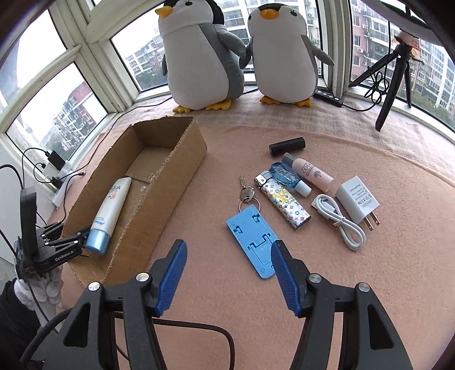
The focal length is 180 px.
Now find how far the box at (161,153) is from the pink bottle at (305,170).

about 9.4 inches

Teleop here, how wide is the patterned lighter so I can set the jaws?

about 0.9 inches

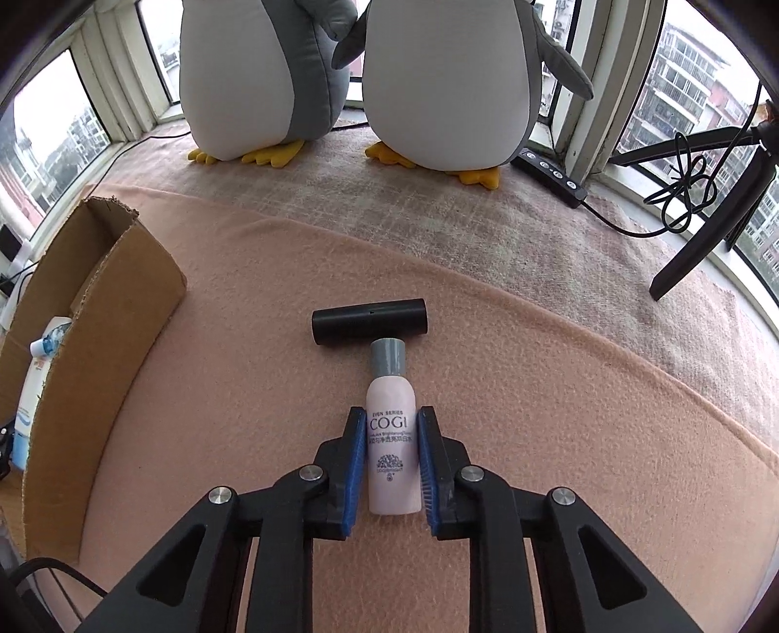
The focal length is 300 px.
Now find how far the cardboard box at (147,278) is from the pink bottle at (390,400).

about 5.6 inches

Teleop here, how wide is the pink bottle so I can set the jaws?

about 0.7 inches

